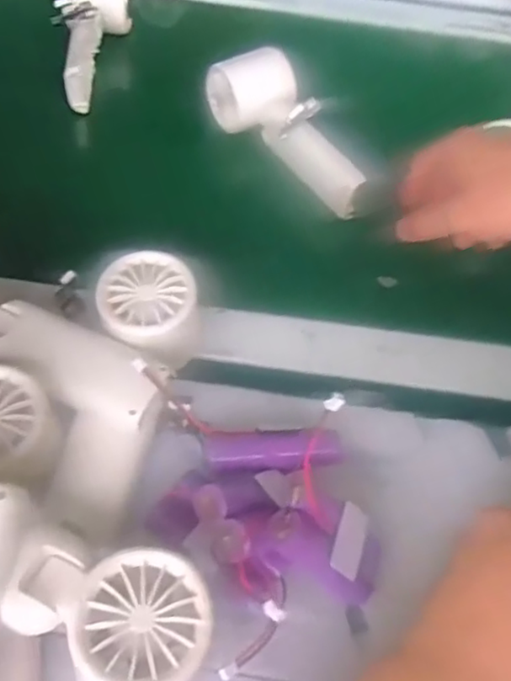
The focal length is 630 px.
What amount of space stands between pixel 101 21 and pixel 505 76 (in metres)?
0.468

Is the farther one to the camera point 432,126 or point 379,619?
point 432,126

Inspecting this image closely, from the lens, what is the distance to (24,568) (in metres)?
0.252

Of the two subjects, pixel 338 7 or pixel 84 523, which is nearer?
pixel 84 523

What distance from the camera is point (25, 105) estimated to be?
30.59 inches

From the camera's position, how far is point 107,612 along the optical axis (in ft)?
0.784

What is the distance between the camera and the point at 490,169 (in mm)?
334

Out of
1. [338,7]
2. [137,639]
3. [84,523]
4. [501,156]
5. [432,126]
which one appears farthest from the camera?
[432,126]

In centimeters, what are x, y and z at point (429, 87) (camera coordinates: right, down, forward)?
(22.1, -32.1, 80.4)

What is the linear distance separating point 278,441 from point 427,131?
65.6cm

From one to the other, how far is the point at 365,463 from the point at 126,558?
0.482 ft

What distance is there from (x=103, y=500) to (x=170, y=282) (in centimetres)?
12.0

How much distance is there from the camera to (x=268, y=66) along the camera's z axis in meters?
0.497

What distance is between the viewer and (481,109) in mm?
783

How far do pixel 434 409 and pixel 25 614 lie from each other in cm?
24.7

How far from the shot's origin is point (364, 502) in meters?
0.334

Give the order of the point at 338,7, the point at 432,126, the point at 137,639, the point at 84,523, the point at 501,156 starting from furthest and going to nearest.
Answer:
the point at 432,126
the point at 338,7
the point at 501,156
the point at 84,523
the point at 137,639

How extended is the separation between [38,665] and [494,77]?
2.501 ft

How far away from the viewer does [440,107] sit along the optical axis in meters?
0.813

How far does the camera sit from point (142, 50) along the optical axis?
0.830m

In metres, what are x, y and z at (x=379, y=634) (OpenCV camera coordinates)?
(0.058, 0.139, 0.299)

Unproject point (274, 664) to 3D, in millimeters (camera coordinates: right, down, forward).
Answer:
(9, 144, 281)

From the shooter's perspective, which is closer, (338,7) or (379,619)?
(379,619)
